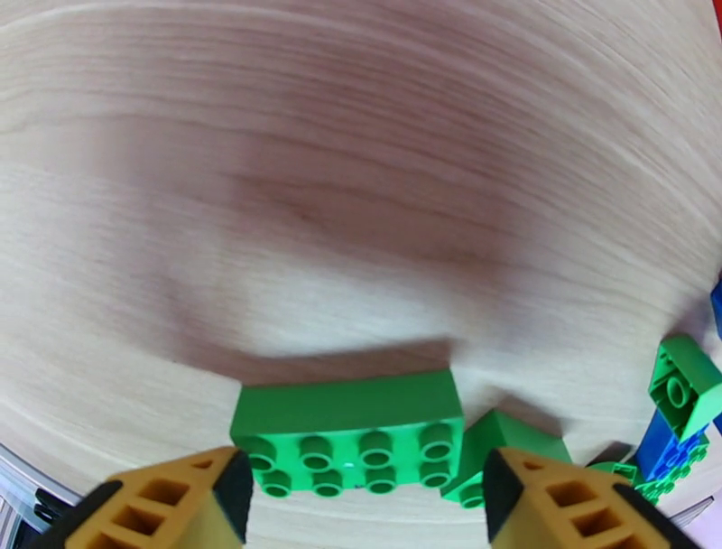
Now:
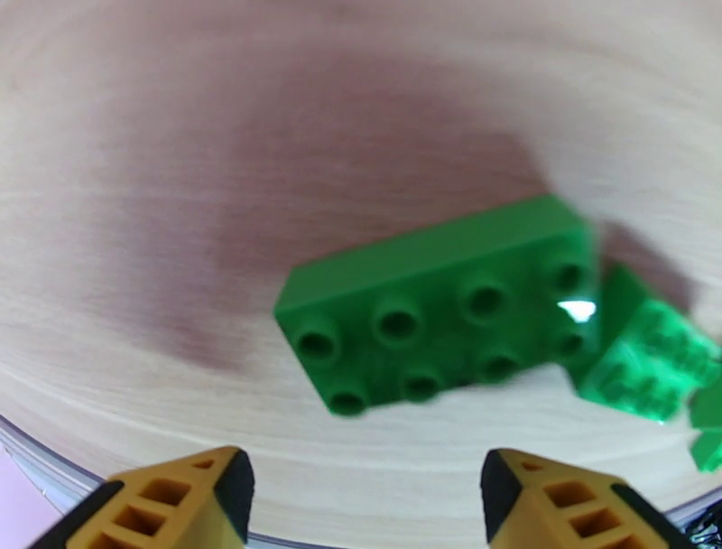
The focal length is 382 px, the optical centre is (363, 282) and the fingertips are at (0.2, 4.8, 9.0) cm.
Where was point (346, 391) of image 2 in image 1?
[277, 486]
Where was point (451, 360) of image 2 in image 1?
[351, 481]
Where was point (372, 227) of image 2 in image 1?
[303, 375]
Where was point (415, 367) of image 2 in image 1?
[325, 482]
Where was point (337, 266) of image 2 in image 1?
[276, 401]
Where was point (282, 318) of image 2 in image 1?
[235, 439]
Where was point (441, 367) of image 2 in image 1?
[343, 484]
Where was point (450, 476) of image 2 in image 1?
[345, 521]
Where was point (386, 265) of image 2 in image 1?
[310, 415]
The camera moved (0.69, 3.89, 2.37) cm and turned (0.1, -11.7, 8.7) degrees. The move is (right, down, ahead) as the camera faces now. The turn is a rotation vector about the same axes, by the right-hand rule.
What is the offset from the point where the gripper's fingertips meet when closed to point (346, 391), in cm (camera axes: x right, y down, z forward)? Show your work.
Match in image 1: (277, 486)
Lens distortion: too large to triangulate
Depth by eye: about 7.5 cm
Right of the camera = (x - centre x) * depth / focal length = (346 - 363) * 7.5 / 382 = -0.3 cm
Down from the camera = (y - centre y) * depth / focal length = (391 - 282) * 7.5 / 382 = 2.1 cm
Offset = (right, down, depth) - fingertips = (-0.3, 2.1, 7.5) - (0.2, 4.8, 9.0) = (-0.5, -2.7, -1.5) cm
Between the fingers? no
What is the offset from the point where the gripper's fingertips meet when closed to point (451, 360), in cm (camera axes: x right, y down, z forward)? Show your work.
Match in image 1: (351, 481)
Lens distortion: too large to triangulate
Depth by eye: about 7.2 cm
Right of the camera = (x - centre x) * depth / focal length = (451 - 363) * 7.2 / 382 = 1.7 cm
Down from the camera = (y - centre y) * depth / focal length = (360 - 282) * 7.2 / 382 = 1.5 cm
Offset = (right, down, depth) - fingertips = (1.7, 1.5, 7.2) - (0.2, 4.8, 9.0) = (1.5, -3.3, -1.8) cm
Between the fingers? no
